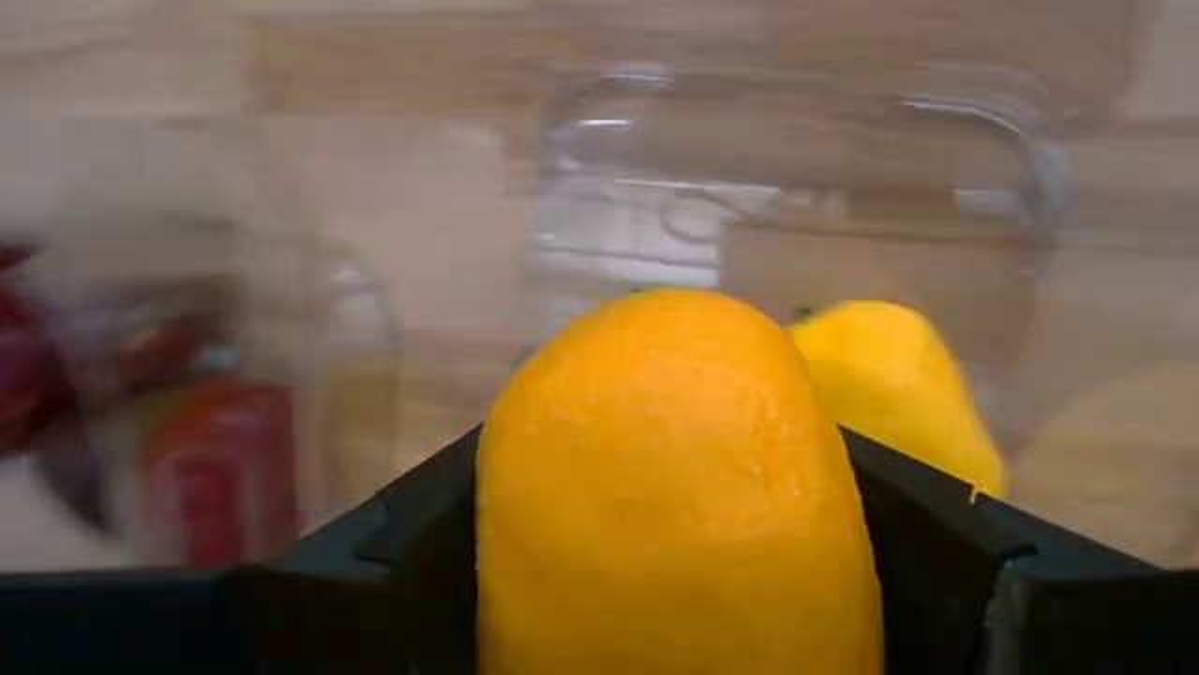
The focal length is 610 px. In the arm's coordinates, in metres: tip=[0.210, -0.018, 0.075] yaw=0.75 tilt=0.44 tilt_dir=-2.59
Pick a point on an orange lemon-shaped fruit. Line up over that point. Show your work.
Orange lemon-shaped fruit: pixel (675, 492)
Going straight down, the gripper lands at: (670, 441)
Offset right in the picture ≈ 0.013 m
Offset up in the picture ≈ 0.012 m (measured in the arm's xy plane; from this camera angle, the point appears below the landing spot)
Picture right, in the arm's axes = (cos(yaw), sin(yaw)) = (cos(0.75), sin(0.75)) = (0.732, 0.682)
Picture up, in the arm's axes = (-sin(yaw), cos(yaw)) = (-0.682, 0.732)
Move = offset right × picture right + offset up × picture up = 0.013 × (0.732, 0.682) + 0.012 × (-0.682, 0.732) = (0.001, 0.018) m
Target = tip + move = (0.210, -0.018) + (0.001, 0.018) = (0.211, 0.000) m
Distance to move = √(0.001² + 0.018²) = 0.018 m
Lined up to begin with (within 0.02 m)? 0.018 < 0.02, so yes
